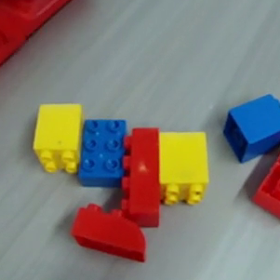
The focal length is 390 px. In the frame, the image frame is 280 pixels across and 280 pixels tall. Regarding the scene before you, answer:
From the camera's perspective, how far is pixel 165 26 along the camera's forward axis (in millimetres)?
365

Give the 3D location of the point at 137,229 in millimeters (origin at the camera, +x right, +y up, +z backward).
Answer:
(-1, -56, -238)

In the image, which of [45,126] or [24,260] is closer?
[24,260]

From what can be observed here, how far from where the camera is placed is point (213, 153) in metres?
0.296

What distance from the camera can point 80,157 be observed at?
279 millimetres

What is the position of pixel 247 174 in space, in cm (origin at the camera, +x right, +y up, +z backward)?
(8.0, -2.8, -28.6)

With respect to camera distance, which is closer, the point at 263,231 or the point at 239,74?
the point at 263,231

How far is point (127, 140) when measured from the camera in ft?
0.901

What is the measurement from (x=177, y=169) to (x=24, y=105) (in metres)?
0.148

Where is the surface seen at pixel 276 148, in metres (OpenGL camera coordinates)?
(0.108, -0.009, -0.295)

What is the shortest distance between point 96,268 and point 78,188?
0.063 metres

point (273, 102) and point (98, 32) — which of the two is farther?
point (98, 32)

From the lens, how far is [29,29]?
0.330 metres

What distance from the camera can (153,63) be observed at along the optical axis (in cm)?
34.3

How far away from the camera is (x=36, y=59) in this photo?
1.147 ft

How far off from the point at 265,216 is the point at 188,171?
7.0cm

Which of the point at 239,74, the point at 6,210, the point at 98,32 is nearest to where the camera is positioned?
the point at 6,210

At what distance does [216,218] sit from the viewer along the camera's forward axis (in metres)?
0.270

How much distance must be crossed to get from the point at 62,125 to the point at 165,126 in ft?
0.269

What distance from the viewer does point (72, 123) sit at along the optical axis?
27.9 centimetres

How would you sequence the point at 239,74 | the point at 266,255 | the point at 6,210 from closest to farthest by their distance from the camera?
the point at 266,255, the point at 6,210, the point at 239,74

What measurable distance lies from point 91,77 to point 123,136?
0.260 feet
